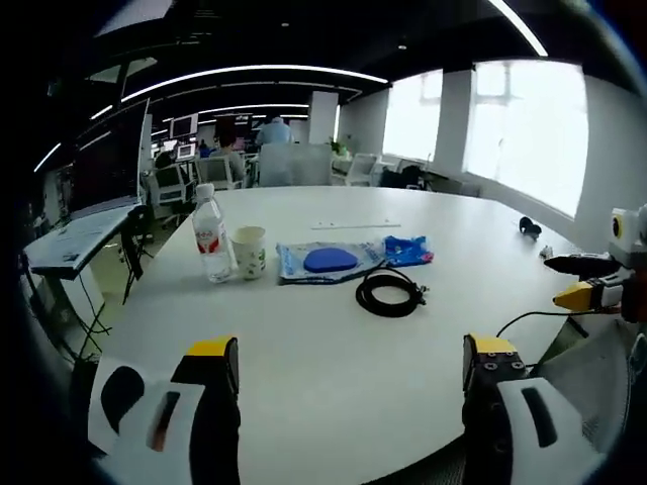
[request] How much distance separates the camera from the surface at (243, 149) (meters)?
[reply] 2.934 metres
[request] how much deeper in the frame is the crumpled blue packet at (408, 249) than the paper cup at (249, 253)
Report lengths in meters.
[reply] 0.164 metres
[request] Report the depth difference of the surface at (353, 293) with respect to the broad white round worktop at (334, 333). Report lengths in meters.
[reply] 0.084 metres
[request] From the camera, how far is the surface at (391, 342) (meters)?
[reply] 0.276 metres
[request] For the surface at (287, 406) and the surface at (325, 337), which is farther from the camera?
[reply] the surface at (325, 337)
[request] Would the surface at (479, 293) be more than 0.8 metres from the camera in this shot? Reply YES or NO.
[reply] NO
